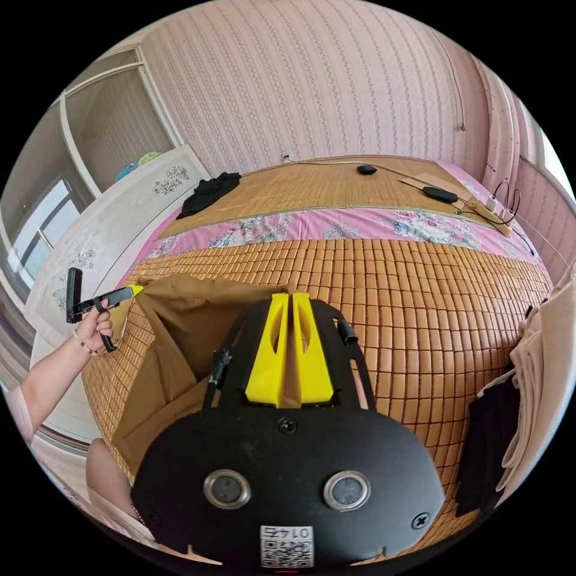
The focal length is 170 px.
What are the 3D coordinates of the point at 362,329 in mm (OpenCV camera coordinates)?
(125, 60, 268)

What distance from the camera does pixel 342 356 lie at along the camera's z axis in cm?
7.2

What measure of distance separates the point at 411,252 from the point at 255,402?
431mm

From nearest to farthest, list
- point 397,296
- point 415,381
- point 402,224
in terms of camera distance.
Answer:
point 415,381 → point 397,296 → point 402,224

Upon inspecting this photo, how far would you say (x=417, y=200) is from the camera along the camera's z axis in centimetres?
44.3

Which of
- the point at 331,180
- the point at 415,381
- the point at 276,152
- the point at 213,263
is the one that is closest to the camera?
the point at 415,381

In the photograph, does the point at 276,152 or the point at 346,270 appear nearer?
the point at 346,270

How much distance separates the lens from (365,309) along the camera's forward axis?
0.943 feet

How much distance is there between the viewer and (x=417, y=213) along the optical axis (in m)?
0.404

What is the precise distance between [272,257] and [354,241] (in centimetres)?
21.7

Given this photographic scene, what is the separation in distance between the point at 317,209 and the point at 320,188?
20.2 centimetres

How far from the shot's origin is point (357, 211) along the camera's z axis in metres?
0.470

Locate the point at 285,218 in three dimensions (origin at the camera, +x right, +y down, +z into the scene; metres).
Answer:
(-0.010, -0.259, 0.545)

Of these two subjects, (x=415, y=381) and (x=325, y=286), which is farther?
(x=325, y=286)

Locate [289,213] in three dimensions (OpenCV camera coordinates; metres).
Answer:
(0.003, -0.281, 0.556)

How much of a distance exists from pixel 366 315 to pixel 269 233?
0.382 m

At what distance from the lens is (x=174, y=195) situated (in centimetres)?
103.5

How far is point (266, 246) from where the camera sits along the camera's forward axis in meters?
0.470

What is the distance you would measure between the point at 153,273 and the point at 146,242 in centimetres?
54.3

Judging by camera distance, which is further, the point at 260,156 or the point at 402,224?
the point at 260,156

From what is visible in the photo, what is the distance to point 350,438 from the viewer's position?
39mm

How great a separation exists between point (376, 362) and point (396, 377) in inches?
1.62

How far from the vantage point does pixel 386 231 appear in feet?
1.275
